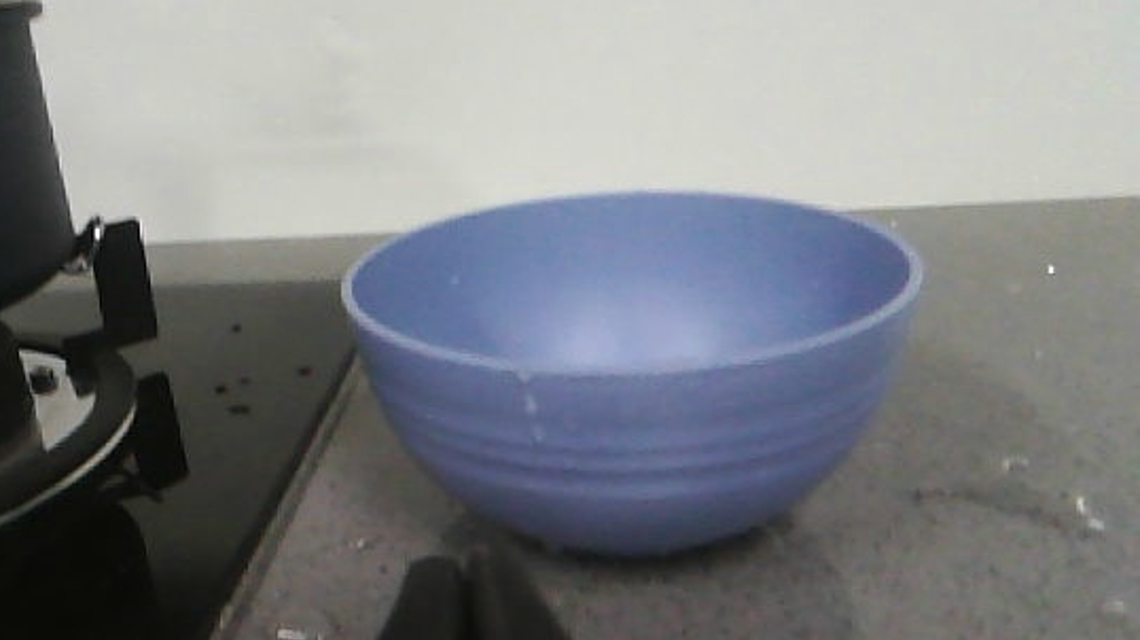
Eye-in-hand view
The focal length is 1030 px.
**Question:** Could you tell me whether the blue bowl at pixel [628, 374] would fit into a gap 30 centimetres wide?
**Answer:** yep

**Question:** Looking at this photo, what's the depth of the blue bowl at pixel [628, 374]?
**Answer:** Roughly 216 millimetres.

